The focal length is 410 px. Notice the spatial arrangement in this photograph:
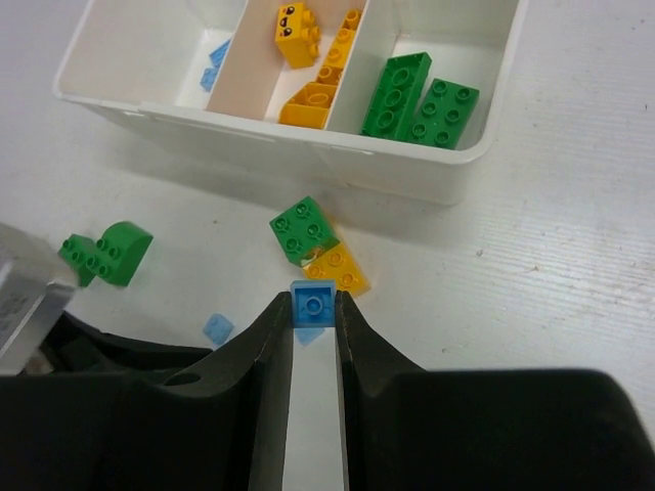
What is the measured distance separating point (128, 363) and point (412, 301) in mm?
168

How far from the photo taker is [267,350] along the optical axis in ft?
0.30

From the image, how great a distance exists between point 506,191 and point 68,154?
0.40m

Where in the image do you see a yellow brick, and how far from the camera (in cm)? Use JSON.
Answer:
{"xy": [338, 268], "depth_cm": 25.6}

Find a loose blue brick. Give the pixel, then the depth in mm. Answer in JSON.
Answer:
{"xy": [217, 327], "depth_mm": 288}

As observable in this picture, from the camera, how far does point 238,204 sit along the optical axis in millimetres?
315

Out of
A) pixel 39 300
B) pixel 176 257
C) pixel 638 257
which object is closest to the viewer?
pixel 39 300

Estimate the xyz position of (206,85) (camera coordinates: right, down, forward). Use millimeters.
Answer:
(-103, -137, 337)

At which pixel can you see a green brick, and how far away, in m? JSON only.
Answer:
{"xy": [304, 227], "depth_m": 0.250}

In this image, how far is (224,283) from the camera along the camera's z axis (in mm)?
304

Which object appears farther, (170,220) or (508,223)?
(170,220)

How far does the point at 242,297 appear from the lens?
29.6 centimetres

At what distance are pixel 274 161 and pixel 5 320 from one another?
17.9cm

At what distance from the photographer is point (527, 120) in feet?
0.85

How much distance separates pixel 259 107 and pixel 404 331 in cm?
19.6

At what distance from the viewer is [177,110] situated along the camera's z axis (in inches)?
8.96

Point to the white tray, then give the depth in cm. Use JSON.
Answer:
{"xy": [256, 110], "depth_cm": 30.5}

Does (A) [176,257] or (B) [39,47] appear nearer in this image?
(A) [176,257]

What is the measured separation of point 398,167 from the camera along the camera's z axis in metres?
0.20

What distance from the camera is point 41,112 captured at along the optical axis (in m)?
0.42

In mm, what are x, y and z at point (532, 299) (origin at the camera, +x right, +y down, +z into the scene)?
(119, 30, 236)
